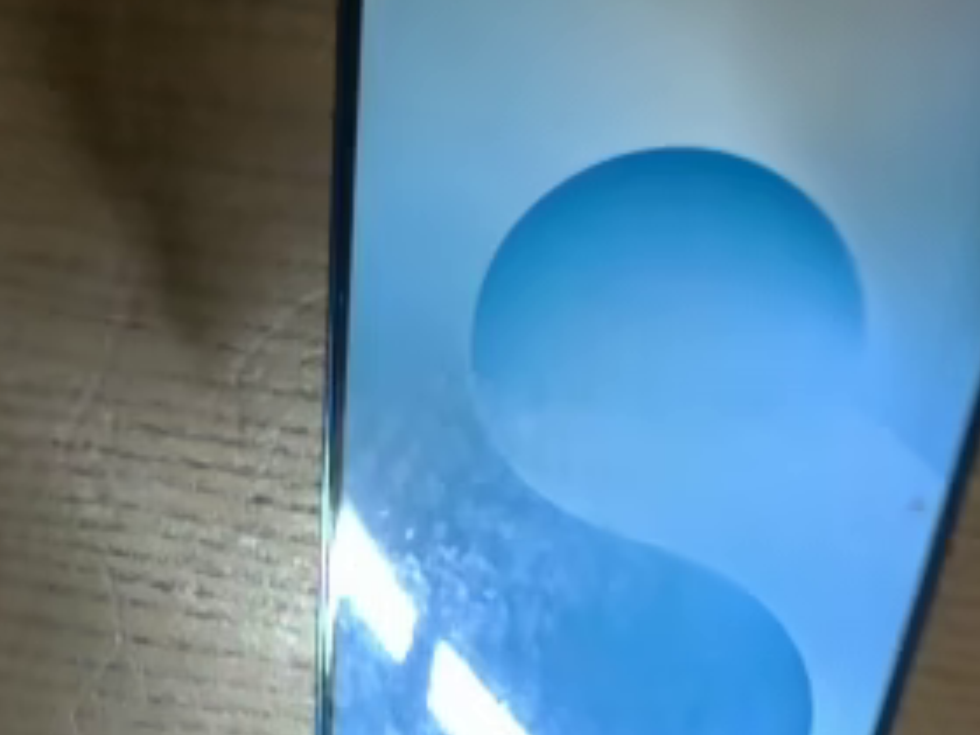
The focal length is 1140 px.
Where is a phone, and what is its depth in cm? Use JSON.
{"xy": [719, 75], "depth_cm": 11.4}
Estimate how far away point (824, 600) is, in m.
0.141
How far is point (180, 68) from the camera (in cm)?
12.2
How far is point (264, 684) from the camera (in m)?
0.158
